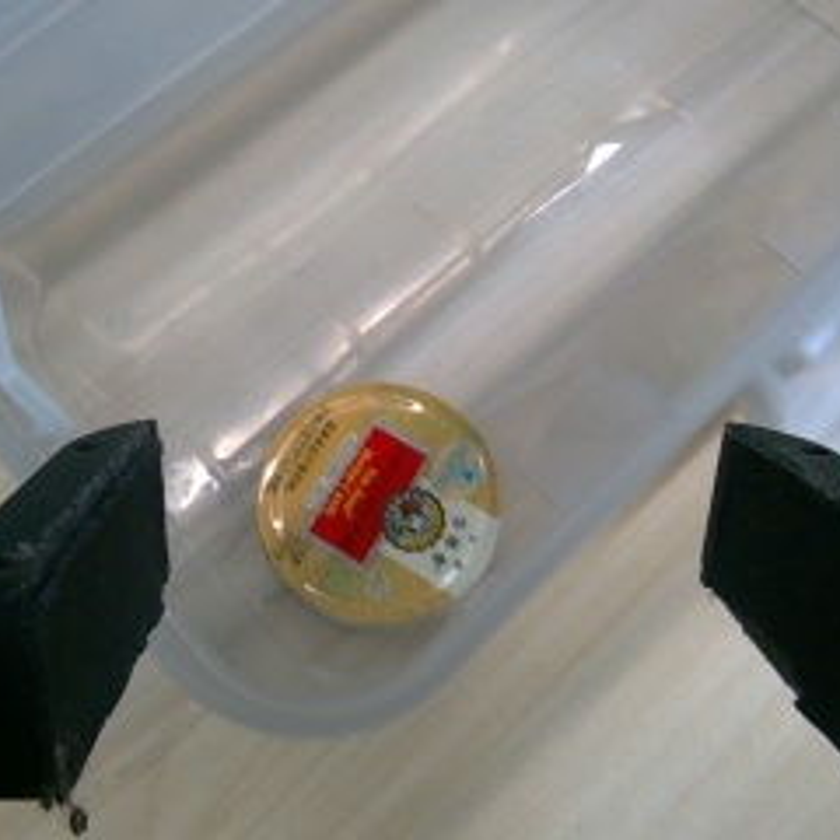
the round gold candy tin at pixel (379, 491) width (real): 0.067 metres
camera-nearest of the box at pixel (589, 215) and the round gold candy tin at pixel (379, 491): the round gold candy tin
